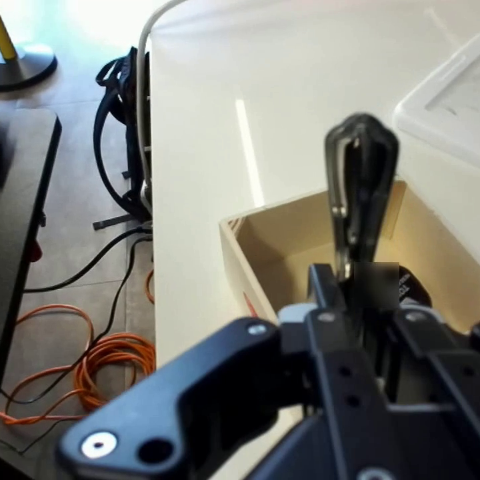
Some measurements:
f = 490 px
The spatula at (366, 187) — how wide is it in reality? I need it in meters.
0.018m
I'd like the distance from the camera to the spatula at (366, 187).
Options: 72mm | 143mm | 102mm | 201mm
143mm
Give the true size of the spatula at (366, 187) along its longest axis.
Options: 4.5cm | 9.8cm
4.5cm
